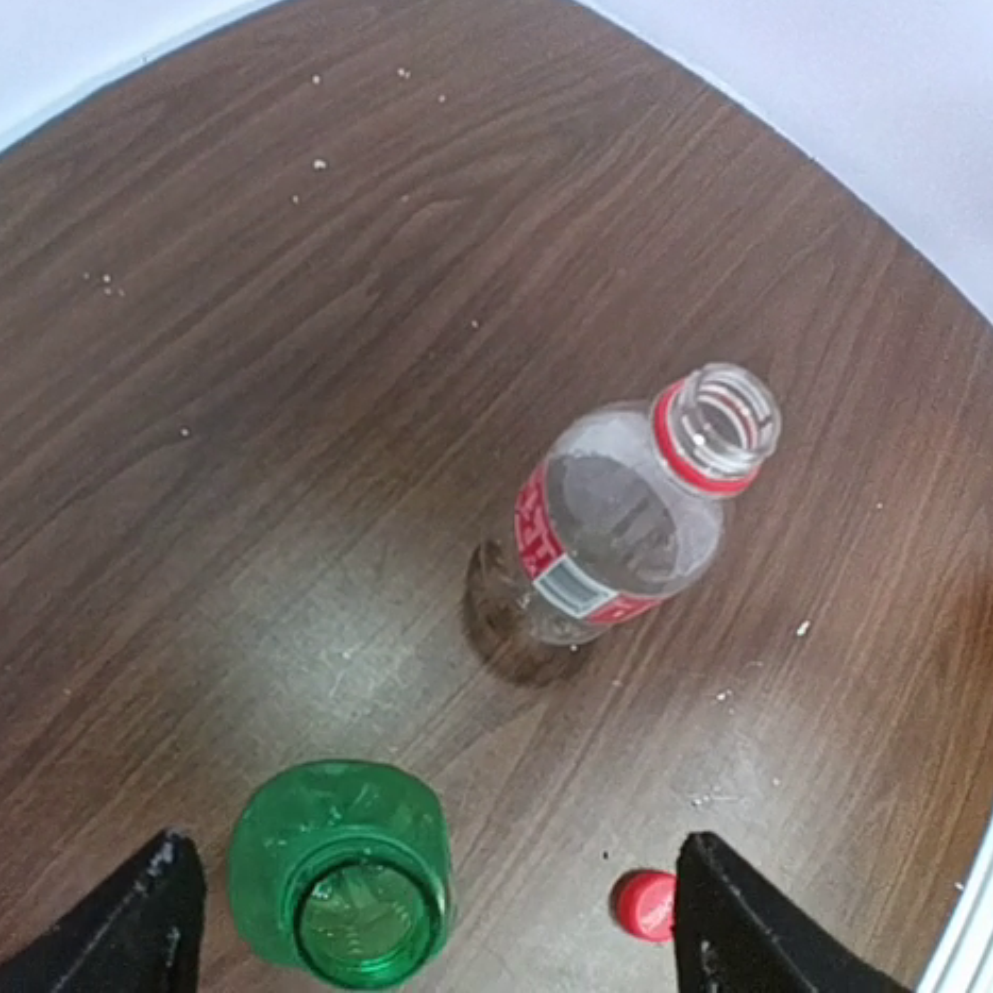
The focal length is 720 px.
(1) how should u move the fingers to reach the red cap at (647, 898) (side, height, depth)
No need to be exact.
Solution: It needs 84 millimeters right, 160 millimeters down and 100 millimeters forward.
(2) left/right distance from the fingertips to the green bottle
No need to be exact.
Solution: I'd say 18 millimeters left.
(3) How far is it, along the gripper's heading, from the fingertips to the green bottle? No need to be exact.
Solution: It's 18 millimeters.
